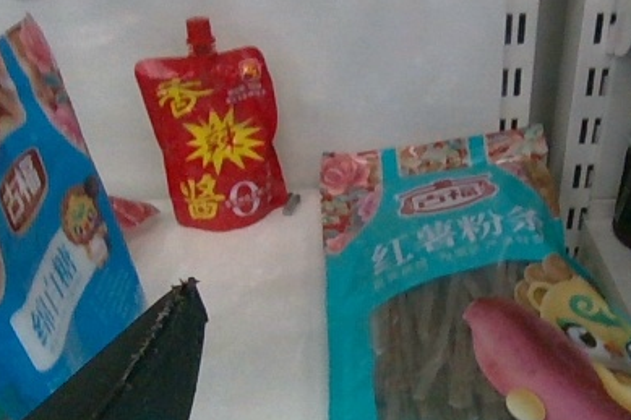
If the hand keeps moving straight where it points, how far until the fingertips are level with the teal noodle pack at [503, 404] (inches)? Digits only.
6.1
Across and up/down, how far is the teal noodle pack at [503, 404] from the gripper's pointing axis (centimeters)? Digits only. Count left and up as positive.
[-4.3, -21.0]
